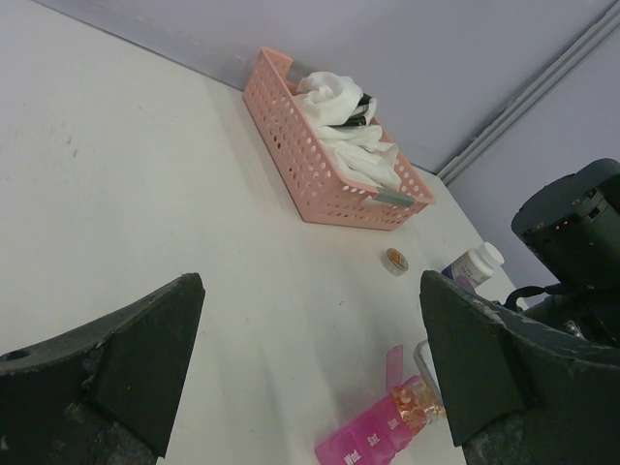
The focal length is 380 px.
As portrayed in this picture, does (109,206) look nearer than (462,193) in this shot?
Yes

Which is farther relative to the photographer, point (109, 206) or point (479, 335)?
point (109, 206)

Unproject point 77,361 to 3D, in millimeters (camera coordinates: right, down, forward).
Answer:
(-45, 25, 71)

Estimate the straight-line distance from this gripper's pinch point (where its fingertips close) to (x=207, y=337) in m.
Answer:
0.178

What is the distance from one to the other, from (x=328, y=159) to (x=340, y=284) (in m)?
0.146

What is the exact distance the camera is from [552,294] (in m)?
0.271

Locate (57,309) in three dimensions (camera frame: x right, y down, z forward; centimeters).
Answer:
(-16.9, 5.1, 24.5)

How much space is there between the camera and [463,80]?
0.783 meters

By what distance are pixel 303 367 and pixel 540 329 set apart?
26.6 centimetres

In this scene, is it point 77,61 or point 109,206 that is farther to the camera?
point 77,61

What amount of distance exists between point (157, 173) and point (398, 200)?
0.947ft

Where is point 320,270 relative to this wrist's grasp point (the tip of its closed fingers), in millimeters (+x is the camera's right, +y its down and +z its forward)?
(7, 25, 281)

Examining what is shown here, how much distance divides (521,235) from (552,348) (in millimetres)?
176

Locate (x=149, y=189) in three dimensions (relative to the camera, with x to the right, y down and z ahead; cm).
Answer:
(-15.9, -4.1, 36.1)

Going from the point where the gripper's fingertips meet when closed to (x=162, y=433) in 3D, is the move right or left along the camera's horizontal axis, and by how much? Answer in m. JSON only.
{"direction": "left", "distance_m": 0.042}

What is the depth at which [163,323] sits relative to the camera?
0.362ft

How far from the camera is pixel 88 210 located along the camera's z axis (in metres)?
0.306

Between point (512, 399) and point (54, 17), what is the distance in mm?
591

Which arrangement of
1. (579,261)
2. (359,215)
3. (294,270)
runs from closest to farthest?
1. (579,261)
2. (294,270)
3. (359,215)

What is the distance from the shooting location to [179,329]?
0.407 ft

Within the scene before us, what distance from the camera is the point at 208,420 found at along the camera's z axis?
255mm

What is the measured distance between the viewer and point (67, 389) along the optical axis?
0.068 m

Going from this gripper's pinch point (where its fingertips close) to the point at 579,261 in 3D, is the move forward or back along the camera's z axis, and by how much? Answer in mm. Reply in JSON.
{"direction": "forward", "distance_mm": 68}

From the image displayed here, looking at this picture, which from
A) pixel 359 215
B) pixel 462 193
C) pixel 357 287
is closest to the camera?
pixel 357 287

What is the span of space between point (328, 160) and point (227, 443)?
0.302 meters

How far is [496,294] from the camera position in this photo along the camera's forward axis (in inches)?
26.65

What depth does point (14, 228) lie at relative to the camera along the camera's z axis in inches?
10.35
